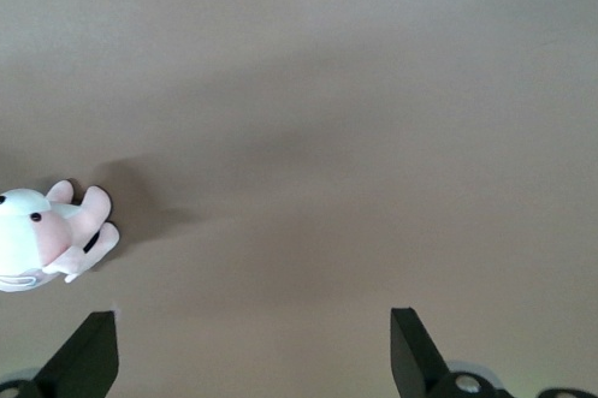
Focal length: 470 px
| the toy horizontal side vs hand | Left. |
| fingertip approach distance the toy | 33.9 cm. |
